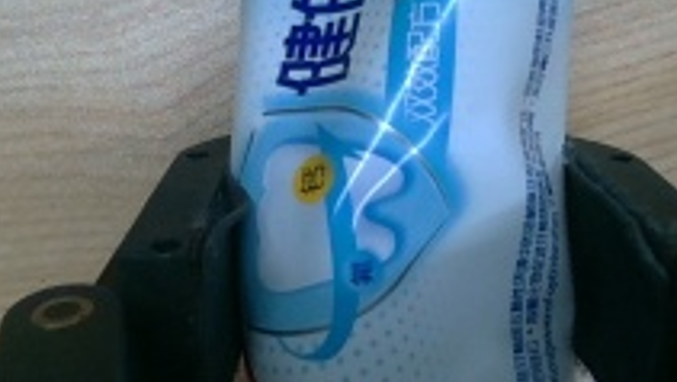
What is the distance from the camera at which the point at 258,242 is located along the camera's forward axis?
0.234ft

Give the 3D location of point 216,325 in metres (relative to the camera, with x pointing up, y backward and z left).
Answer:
(-0.014, -0.072, 0.012)

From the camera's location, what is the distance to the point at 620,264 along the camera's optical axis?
7.5 centimetres

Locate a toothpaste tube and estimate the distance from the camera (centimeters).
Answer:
(405, 136), 7.8 centimeters

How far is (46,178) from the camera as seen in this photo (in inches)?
4.31

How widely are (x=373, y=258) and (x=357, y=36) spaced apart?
0.03 metres

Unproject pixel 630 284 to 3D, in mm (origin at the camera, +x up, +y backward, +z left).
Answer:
(-10, -74, -31)

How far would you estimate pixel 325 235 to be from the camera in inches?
3.04

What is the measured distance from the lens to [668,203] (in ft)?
0.25

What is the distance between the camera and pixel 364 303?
0.252 ft

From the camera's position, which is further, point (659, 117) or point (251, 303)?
point (659, 117)

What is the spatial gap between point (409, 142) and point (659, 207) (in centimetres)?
2.8

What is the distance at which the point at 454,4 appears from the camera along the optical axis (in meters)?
0.08

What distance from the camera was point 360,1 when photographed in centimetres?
8.4

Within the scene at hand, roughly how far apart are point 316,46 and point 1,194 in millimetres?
59

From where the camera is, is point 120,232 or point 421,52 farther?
point 120,232

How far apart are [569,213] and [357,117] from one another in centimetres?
2.8
